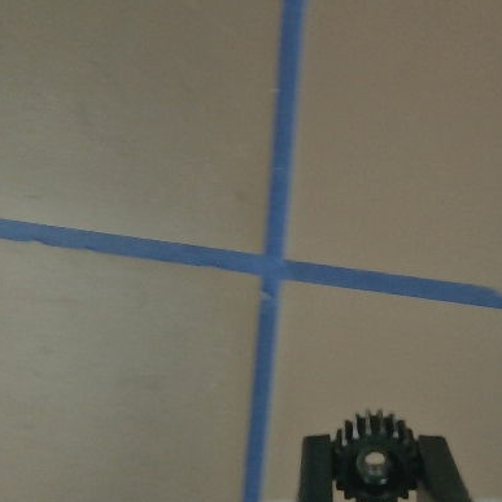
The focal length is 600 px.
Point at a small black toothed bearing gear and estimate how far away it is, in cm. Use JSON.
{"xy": [376, 465], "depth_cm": 14.0}
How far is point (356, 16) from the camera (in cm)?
26.0
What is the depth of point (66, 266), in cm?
29.4
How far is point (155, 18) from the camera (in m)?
0.27
